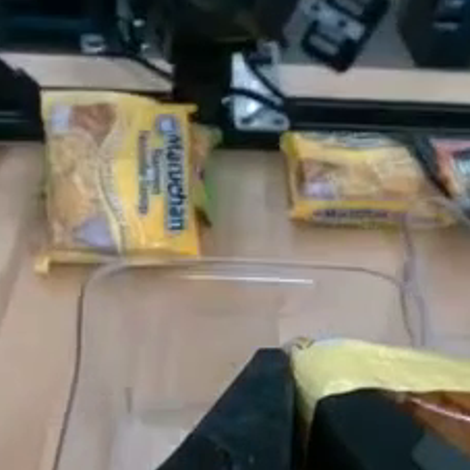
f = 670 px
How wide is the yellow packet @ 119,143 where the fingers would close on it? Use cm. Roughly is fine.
11
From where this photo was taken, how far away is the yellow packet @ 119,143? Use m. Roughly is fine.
0.50
